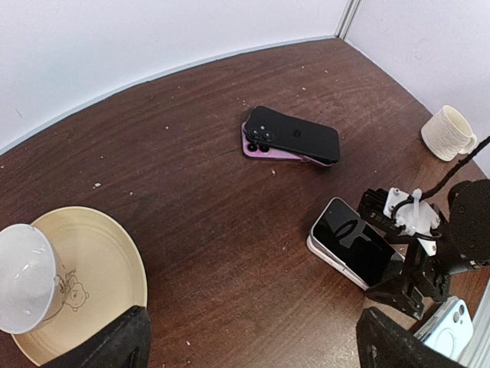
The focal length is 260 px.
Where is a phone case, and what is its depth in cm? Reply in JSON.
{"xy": [300, 137], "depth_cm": 38.0}
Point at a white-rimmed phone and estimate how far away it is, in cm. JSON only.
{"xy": [341, 238], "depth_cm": 30.8}
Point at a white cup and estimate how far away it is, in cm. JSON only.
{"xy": [448, 136], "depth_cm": 41.5}
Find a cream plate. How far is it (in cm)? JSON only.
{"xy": [104, 277], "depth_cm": 25.4}
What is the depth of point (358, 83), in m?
0.54
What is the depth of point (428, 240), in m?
0.22
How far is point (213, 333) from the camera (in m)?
0.25
